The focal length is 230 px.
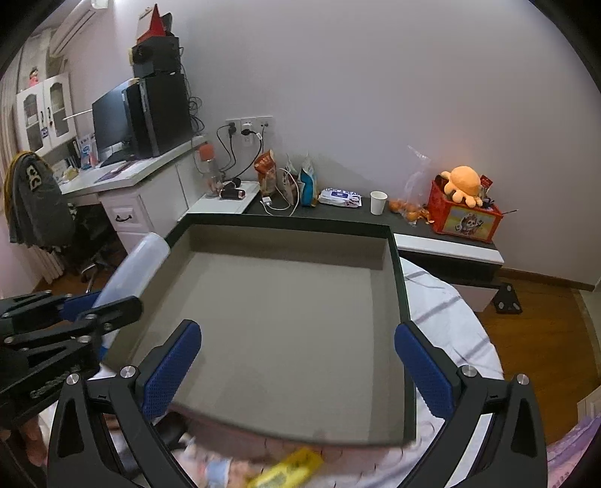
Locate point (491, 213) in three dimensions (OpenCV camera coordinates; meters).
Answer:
(0.816, -0.186, 0.704)

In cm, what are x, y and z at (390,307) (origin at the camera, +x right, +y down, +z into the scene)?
(9.5, 5.1, 21.9)

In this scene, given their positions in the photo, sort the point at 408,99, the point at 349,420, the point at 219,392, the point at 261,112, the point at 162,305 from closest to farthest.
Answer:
the point at 349,420 < the point at 219,392 < the point at 162,305 < the point at 408,99 < the point at 261,112

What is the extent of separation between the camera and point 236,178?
1114 millimetres

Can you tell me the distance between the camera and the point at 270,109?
2.934 feet

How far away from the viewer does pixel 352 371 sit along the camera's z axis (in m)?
0.188

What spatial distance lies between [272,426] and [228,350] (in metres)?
0.086

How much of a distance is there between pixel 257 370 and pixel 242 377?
0.016 m

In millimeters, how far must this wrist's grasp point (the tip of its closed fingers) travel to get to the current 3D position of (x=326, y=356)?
96

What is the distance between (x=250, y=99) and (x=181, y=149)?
1.268 ft

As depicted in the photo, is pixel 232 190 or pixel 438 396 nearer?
pixel 438 396

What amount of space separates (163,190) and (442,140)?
1.219m

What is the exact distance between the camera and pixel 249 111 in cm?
91.6

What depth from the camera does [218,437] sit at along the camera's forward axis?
0.145m

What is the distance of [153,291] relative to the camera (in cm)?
23.8

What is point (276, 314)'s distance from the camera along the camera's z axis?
0.241 metres

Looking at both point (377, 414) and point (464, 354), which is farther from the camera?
point (464, 354)

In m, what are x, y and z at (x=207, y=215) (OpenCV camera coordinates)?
(-0.123, -0.058, 0.299)

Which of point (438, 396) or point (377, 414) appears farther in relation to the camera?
point (377, 414)

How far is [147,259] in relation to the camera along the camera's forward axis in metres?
0.153

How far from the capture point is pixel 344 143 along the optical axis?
0.920m

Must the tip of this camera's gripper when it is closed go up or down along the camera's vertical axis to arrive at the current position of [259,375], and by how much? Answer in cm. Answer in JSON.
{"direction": "down", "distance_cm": 7.0}

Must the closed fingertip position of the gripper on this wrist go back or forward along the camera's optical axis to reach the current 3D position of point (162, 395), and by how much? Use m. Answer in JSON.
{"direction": "back", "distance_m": 0.064}

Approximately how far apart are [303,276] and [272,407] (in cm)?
15.7

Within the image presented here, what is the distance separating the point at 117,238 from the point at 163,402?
5.162 feet

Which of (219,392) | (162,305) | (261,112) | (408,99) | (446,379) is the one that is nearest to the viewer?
(446,379)

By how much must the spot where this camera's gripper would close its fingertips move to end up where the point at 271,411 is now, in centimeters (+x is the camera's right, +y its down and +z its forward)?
(-2.2, 9.4, 3.4)
